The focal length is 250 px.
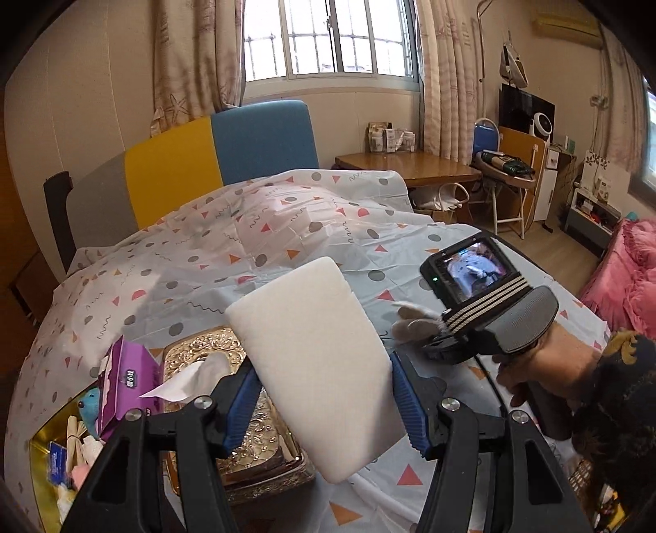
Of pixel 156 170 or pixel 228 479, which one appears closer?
pixel 228 479

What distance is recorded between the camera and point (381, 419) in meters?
0.10

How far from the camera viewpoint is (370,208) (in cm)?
61.2

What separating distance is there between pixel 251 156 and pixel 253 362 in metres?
0.90

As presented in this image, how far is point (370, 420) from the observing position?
0.10 meters

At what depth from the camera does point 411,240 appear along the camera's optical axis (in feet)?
1.75

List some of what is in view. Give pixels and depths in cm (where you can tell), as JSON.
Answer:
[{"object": "blue plush toy", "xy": [88, 406]}, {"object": "purple tissue box", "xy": [127, 381], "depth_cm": 16.3}, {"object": "gold embossed tray", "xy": [197, 349], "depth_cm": 22.5}, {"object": "wooden desk", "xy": [410, 168], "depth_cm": 93.2}, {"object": "white foam sponge block", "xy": [316, 361], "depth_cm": 10.1}]

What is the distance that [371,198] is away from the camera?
0.74 m

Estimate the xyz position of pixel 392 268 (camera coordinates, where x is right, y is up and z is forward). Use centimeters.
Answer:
(12.6, 3.3, 46.1)

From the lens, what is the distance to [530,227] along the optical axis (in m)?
1.55

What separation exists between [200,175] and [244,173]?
16.8 cm

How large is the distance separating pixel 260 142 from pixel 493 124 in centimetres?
166.7

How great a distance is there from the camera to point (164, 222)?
763 mm

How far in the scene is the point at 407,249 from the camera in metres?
0.51

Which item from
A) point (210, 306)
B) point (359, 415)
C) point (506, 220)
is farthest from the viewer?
point (506, 220)

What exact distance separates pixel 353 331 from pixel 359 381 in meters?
0.02

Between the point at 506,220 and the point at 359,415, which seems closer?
the point at 359,415

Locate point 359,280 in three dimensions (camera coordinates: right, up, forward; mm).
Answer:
(60, 11, 445)
